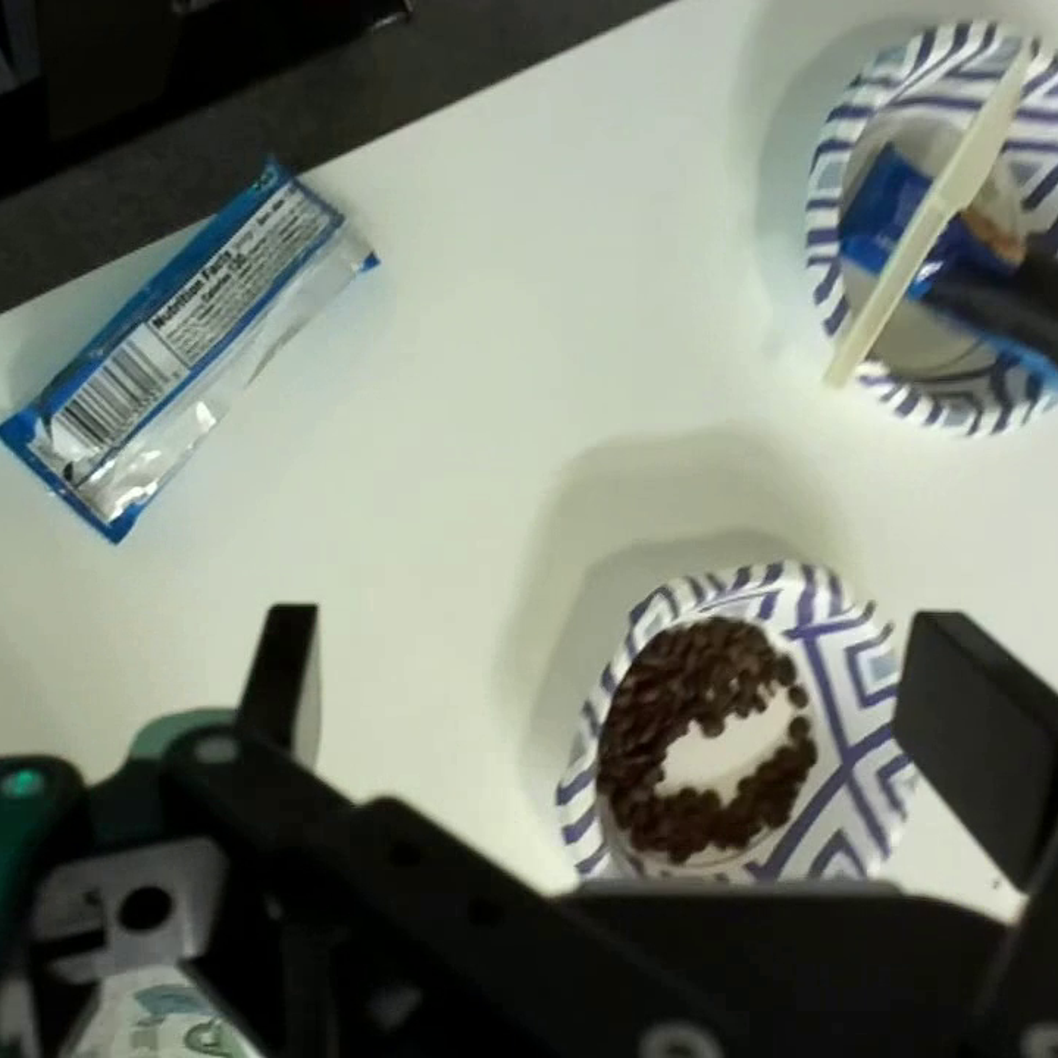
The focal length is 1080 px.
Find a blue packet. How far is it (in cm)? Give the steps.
Position in the image: (191, 346)
Edges: (136, 294), (240, 394)
Size in pixels = √((240 − 136)² + (394 − 294)²) = 144 px
Real size ≈ 4.3 cm
Depth = focal length × real size / size in pixels = 1080 × 4.3 / 144 = 32.2 cm
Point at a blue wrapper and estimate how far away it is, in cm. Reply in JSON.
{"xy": [1051, 315], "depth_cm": 40.3}
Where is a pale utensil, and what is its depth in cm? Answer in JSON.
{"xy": [941, 207], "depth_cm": 39.0}
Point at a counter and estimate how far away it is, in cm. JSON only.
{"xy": [456, 412], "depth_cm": 37.9}
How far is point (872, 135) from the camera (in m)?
0.408
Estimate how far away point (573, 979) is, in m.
0.074
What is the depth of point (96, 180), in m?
1.011
